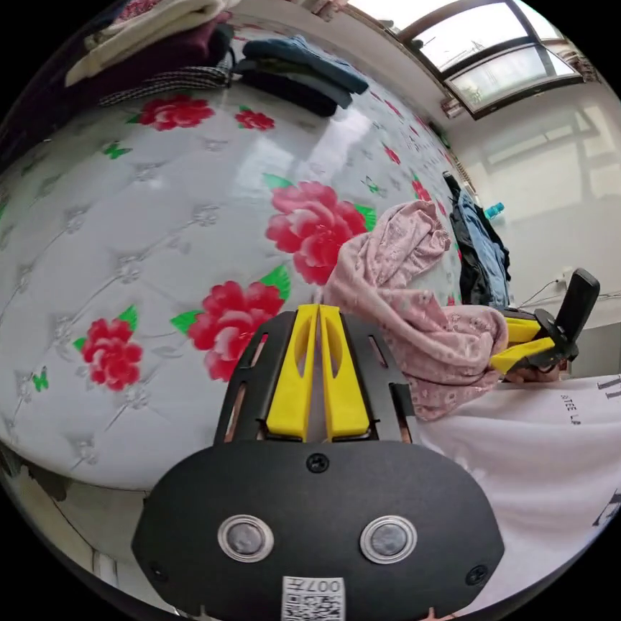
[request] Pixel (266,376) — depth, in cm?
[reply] Around 7.7 centimeters.
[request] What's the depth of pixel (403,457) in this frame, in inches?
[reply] Around 1.8 inches.
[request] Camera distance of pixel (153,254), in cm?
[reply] Around 18.2 centimeters.
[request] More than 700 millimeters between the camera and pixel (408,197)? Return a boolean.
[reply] False
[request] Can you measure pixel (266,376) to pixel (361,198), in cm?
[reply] Around 40.2 centimeters.
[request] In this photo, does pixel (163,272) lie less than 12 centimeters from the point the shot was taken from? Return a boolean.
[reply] False
